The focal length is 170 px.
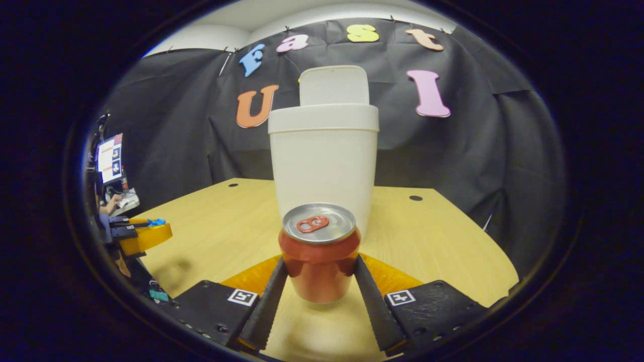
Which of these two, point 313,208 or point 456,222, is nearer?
point 313,208

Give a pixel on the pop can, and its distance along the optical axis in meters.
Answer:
[319,251], 0.096 meters

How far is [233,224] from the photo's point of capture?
380mm

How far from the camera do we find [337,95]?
1.244ft

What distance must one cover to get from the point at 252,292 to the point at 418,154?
0.752 metres

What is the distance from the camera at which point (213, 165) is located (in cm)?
92.3

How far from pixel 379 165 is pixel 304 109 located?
53.3 cm

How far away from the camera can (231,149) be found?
88.4 centimetres

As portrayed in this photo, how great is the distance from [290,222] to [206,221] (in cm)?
43.5

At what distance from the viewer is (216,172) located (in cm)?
94.8

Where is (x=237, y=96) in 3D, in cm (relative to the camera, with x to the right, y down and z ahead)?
(-57.5, -68.0, 79.7)

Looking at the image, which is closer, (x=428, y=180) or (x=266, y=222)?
(x=266, y=222)

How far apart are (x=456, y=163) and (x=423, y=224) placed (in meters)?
0.463

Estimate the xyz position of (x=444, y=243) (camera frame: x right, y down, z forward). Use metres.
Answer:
(0.276, 0.148, 0.269)

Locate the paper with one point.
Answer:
(156,221)

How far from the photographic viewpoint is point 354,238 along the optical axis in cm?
10.7

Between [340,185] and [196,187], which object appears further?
[196,187]

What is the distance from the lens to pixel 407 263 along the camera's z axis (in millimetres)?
239

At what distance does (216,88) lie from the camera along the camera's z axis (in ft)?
2.519

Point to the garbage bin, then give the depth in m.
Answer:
(322, 166), 0.267 m

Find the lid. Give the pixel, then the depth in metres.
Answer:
(332,86), 0.369 metres
